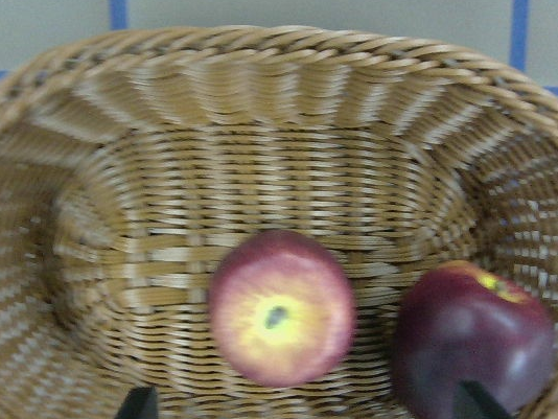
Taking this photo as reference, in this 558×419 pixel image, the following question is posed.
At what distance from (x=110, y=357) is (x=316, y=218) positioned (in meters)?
0.152

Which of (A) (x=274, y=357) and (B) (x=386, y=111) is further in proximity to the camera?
(B) (x=386, y=111)

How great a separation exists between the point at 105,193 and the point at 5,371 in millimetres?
109

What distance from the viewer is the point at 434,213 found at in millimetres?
298

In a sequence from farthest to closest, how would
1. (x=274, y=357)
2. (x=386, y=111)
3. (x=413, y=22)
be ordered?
(x=413, y=22), (x=386, y=111), (x=274, y=357)

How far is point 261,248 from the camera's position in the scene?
0.234m

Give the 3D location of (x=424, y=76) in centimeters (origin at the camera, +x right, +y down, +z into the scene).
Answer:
(6.9, -6.3, 23.4)

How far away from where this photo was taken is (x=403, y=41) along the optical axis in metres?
0.224

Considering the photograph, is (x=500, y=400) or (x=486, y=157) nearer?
(x=500, y=400)

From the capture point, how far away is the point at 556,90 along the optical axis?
0.306 m

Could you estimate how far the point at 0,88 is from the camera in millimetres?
213

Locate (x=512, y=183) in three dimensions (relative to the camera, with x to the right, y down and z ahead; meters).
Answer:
(0.133, -0.015, 0.280)

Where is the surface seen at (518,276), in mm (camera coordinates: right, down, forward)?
(145, 41, 297)

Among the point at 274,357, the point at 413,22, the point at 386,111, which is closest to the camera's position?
the point at 274,357

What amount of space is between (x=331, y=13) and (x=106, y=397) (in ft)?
0.865

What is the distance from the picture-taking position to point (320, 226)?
291 mm

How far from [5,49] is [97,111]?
3.11 inches

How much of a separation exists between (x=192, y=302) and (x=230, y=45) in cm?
15.1

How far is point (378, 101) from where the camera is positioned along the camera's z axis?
26.1cm

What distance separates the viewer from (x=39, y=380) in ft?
0.880

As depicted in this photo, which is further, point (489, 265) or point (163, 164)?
point (489, 265)

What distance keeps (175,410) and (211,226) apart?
0.379 ft

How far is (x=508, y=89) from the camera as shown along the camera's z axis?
0.760 ft
